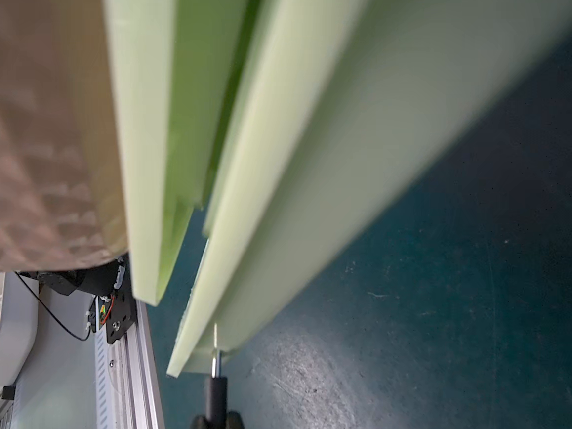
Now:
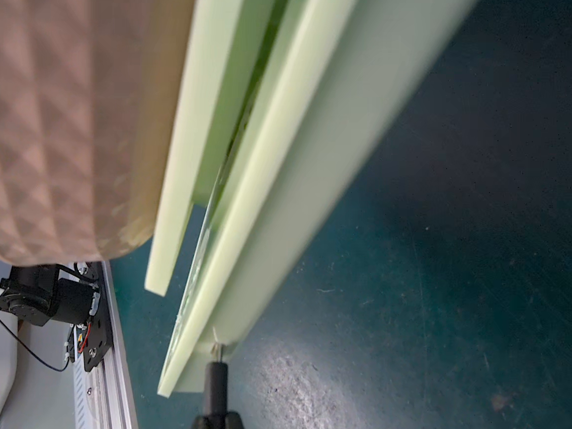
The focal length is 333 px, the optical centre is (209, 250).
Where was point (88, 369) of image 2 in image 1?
[110, 341]
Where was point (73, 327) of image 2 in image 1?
[95, 298]
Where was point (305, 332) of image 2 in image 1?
[351, 336]
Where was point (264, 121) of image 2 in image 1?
moved
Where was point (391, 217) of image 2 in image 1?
[463, 225]
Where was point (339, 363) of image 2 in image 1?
[389, 373]
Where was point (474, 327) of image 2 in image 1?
[557, 357]
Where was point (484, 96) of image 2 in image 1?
out of view
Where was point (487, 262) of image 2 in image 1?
out of view
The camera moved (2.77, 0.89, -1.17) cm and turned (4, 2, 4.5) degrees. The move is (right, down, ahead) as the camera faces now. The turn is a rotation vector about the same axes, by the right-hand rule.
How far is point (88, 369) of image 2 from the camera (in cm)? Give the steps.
In image 1: (110, 341)
Lens distortion: small, but non-square pixels can throw off triangulation
Depth ≈ 50.1 cm
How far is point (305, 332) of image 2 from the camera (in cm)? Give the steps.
In image 1: (351, 336)
Lens distortion: small
Without the rotation = (351, 336) rotated by (-4, -2, -4.5) degrees = (347, 349)
Parallax in x = 347 - 305 = 42 px
Pixels from centre = 347 - 209 = 138 px
Depth = (focal length × move right - pixels from centre × move ahead) / parallax = (333 × 2.77 - 138 × (-1.17)) / 42 = (922.41 - (-161.46)) / 42 = 1083.87 / 42 = 25.8 cm
